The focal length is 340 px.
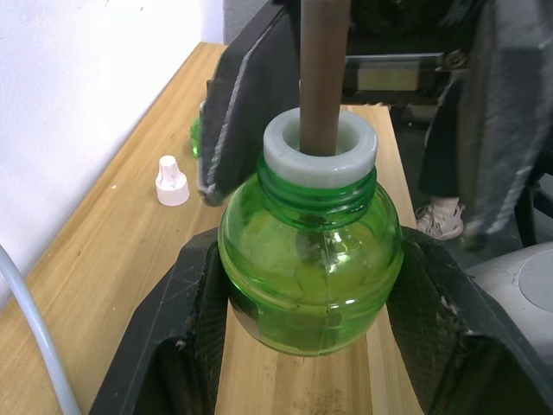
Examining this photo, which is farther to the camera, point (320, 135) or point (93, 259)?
point (93, 259)

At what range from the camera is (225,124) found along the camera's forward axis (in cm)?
7.0

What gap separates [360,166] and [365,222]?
0.043ft

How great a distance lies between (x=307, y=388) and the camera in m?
0.201

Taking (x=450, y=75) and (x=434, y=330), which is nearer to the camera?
(x=434, y=330)

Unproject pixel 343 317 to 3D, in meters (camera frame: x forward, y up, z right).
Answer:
(0.072, -0.024, 0.015)

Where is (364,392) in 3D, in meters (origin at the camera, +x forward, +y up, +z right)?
(0.201, -0.111, 0.054)

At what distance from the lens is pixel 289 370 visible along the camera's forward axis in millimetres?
208

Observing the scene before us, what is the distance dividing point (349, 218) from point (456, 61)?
6.4 centimetres

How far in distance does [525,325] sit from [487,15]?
25.5 cm

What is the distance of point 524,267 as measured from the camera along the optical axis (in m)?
0.256

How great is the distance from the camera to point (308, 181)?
0.060 meters

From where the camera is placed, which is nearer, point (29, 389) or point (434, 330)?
point (434, 330)

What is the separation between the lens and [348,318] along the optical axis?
0.238 ft

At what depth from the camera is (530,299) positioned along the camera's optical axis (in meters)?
0.245

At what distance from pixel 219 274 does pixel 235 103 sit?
3.7cm

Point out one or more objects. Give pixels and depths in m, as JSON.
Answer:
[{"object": "green liquid bottle", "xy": [309, 260], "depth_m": 0.068}]

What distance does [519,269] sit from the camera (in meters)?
0.260
